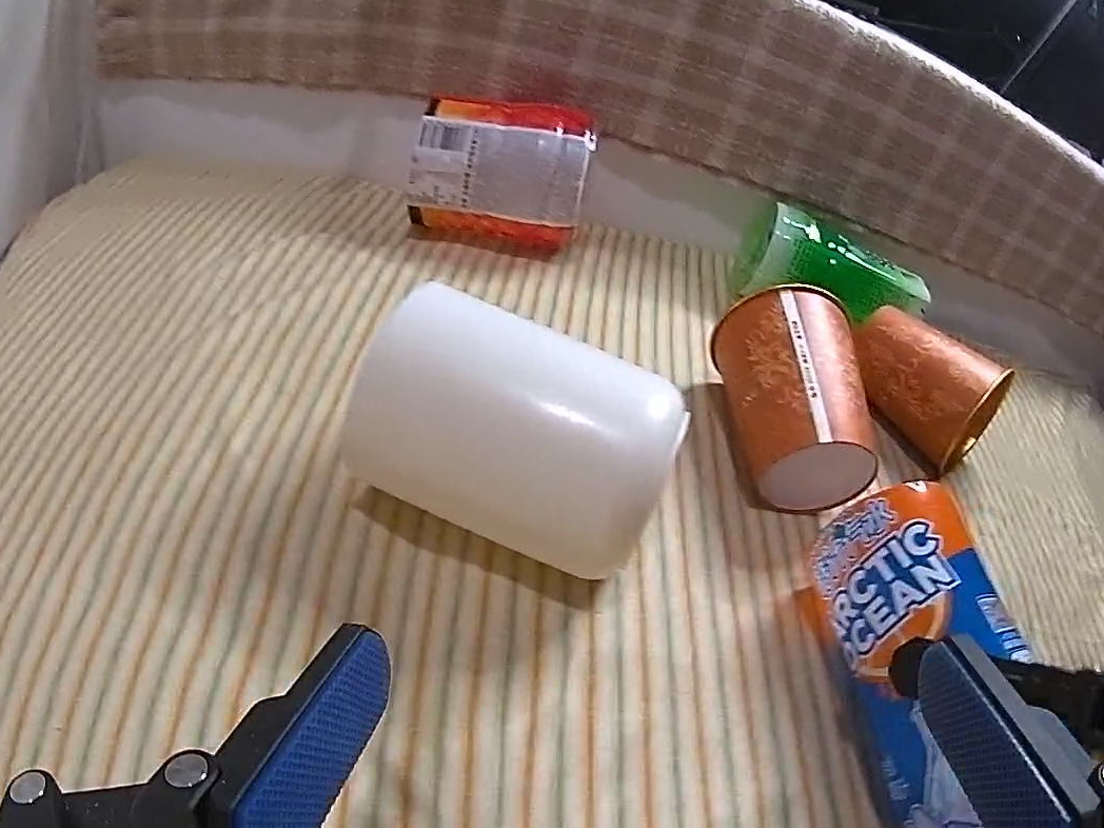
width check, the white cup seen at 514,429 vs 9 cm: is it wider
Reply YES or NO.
NO
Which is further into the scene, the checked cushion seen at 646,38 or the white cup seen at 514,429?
the checked cushion
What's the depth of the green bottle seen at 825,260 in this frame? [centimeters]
~37.7 cm
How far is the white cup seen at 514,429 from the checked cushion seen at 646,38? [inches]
~10.7 in
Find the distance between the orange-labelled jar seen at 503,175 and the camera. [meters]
~0.315 m
